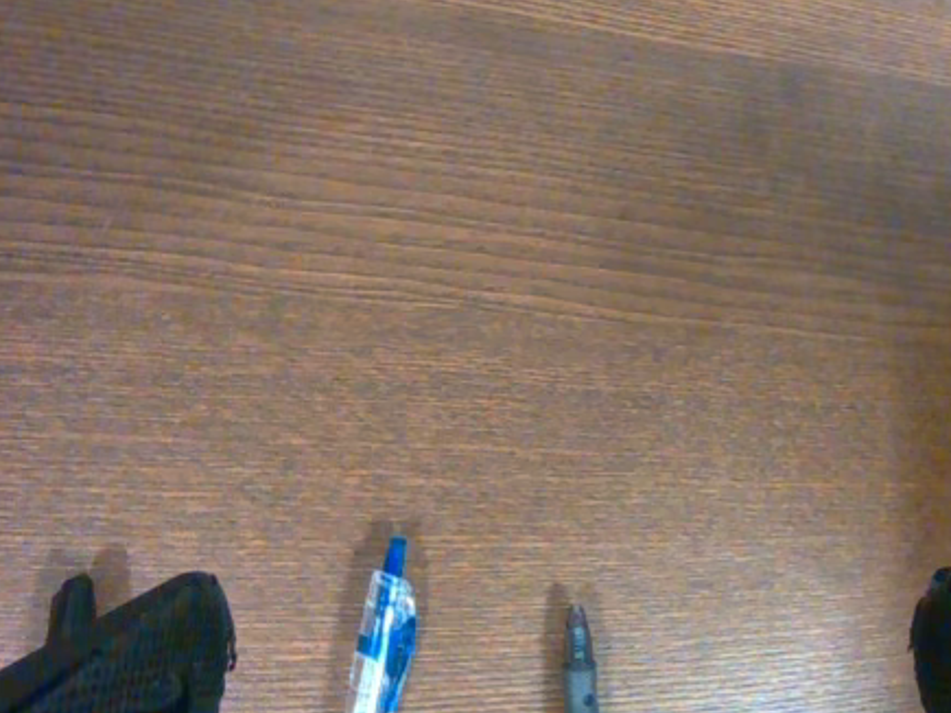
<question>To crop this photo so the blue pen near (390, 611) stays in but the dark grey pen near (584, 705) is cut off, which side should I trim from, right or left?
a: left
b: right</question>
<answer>b</answer>
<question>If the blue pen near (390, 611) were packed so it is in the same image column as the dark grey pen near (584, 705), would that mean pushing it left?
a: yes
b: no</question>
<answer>b</answer>
